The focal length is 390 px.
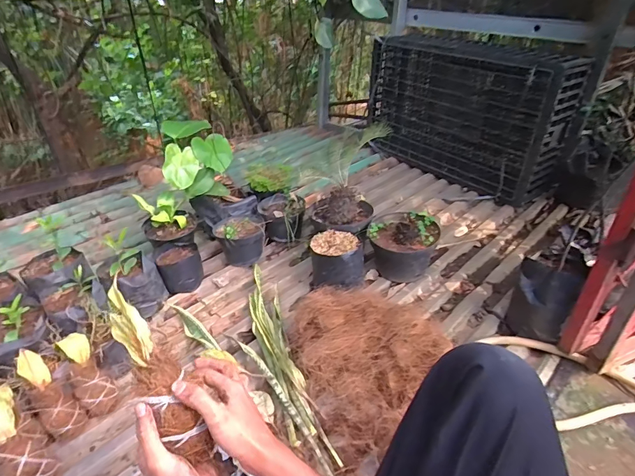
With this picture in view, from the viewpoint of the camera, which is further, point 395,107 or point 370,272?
point 395,107

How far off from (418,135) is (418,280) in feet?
2.826

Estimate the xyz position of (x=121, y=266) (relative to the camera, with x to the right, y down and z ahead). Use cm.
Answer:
(-53.3, 7.7, 106.9)

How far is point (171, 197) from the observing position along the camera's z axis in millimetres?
1257

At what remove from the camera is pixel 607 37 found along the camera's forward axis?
4.090 ft

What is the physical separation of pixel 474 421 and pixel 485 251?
1038 millimetres

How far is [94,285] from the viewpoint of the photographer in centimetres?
103.2

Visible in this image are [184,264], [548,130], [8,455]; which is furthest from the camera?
[548,130]

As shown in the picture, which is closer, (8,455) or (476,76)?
(8,455)

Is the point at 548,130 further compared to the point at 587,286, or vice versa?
the point at 548,130

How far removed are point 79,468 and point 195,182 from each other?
792 mm

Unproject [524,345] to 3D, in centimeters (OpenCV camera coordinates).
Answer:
(50.8, 26.3, 96.5)

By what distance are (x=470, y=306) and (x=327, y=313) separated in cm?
45.7

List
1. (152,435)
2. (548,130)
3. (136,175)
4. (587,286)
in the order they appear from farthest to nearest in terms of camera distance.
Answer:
(136,175) > (548,130) > (587,286) > (152,435)

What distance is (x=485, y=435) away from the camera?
0.367 metres

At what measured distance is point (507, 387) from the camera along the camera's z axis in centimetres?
38.3

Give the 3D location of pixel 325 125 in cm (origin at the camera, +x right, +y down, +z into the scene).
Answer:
(4.7, -70.4, 245.9)

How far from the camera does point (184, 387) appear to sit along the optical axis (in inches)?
16.73

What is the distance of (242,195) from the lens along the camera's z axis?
1.450 m

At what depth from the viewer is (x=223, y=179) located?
172.6cm

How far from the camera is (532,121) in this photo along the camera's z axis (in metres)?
1.367

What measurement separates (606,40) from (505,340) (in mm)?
1007

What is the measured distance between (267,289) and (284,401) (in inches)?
14.81
